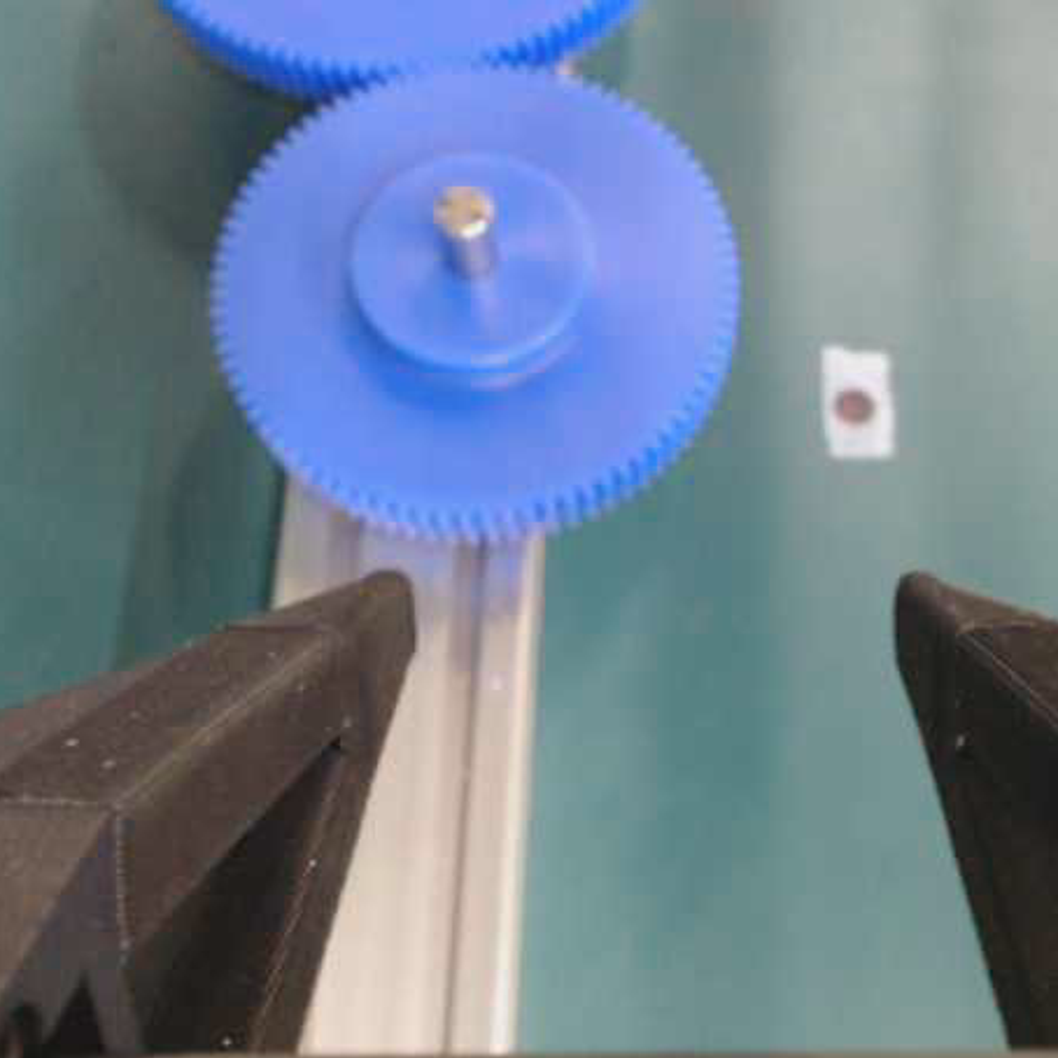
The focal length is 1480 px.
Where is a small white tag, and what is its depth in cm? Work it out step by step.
Location: (854, 374)
Edges: (823, 401), (893, 401)
Apparent size = 893 - 823 = 70 px
Actual size ≈ 1.9 cm
Distance from the camera = focal length × actual size / apparent size = 1480 × 1.9 / 70 = 40.2 cm
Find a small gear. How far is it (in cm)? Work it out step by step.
Location: (476, 269)
Edges: (213, 305), (737, 305)
Apparent size = 737 - 213 = 524 px
Actual size ≈ 12.1 cm
Distance from the camera = focal length × actual size / apparent size = 1480 × 12.1 / 524 = 34.2 cm
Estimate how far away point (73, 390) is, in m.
0.39
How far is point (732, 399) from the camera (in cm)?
39.3
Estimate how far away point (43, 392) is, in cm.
38.7
